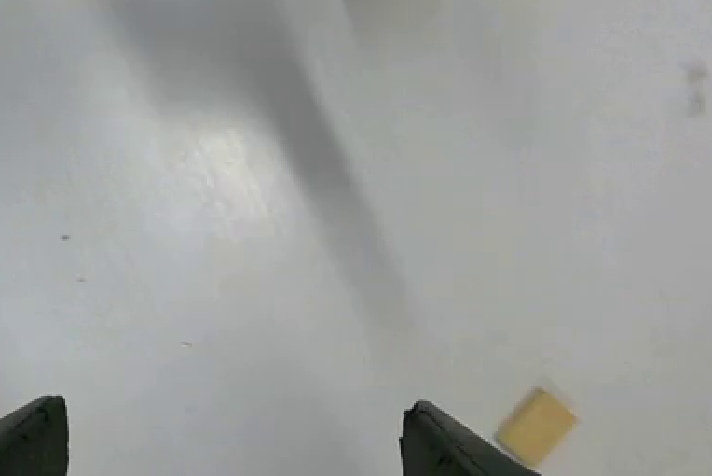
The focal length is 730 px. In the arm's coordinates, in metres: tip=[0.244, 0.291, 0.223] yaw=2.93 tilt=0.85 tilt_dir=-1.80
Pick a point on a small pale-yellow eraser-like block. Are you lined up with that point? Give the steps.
Small pale-yellow eraser-like block: pixel (535, 428)
Spot straight below the gripper: (242, 354)
Error right in the image ≈ 0.139 m
Error up in the image ≈ -0.035 m
Image right, in the arm's axes = (cos(yaw), sin(yaw)) = (cos(2.93), sin(2.93)) = (-0.978, 0.210)
Image up, in the arm's axes = (-sin(yaw), cos(yaw)) = (-0.210, -0.978)
Move = error right × image right + error up × image up = 0.139 × (-0.978, 0.210) + (-0.035) × (-0.210, -0.978) = (-0.129, 0.063) m
New position = tip + move = (0.244, 0.291) + (-0.129, 0.063) = (0.115, 0.354) m
Distance to move = √((-0.129)² + 0.063²) = 0.144 m
Lined up (within 0.02 m)? 0.144 ≥ 0.02, so no
